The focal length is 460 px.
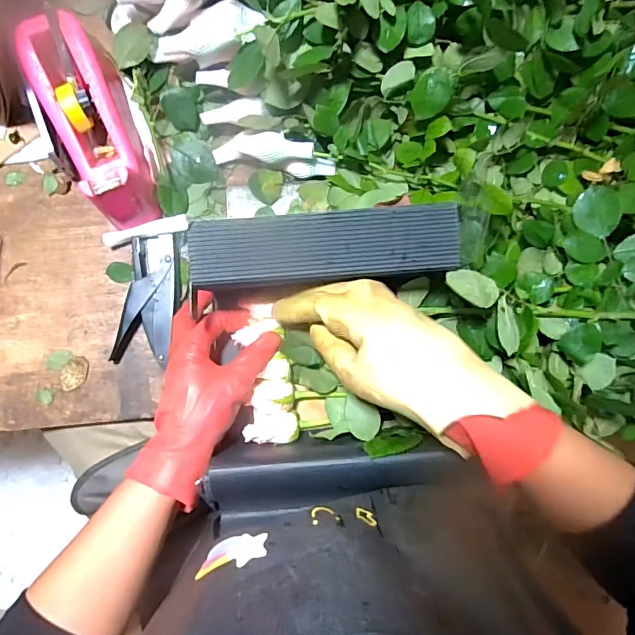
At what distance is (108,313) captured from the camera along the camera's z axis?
528 mm

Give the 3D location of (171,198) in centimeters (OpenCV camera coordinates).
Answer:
(-17.0, -13.8, 52.6)

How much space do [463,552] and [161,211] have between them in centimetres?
43.9

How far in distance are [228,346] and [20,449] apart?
0.994 meters

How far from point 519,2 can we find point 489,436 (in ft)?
1.541

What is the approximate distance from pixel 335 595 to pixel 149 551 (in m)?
0.195

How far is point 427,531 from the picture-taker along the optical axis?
0.964 feet

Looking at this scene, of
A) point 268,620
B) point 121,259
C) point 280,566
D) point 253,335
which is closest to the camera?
point 268,620

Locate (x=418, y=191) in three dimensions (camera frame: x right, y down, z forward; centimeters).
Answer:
(11.3, -14.2, 52.6)

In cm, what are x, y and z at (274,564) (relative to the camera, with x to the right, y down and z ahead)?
(-2.4, 13.3, 25.3)

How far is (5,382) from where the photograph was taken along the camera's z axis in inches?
20.22

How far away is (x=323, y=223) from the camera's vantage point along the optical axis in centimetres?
36.1

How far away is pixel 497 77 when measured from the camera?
0.499m

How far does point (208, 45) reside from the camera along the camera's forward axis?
471mm

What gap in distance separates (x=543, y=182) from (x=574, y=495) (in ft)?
1.142

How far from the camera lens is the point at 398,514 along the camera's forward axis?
1.017 feet

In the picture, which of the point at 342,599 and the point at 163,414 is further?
the point at 163,414

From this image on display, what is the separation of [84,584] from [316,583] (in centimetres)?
19.8

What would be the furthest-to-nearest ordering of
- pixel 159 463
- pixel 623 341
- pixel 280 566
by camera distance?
pixel 623 341 → pixel 159 463 → pixel 280 566

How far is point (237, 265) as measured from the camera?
363 mm

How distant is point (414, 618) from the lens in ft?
0.728

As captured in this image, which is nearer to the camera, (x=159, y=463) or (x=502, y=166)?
(x=159, y=463)

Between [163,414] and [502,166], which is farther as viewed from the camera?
[502,166]
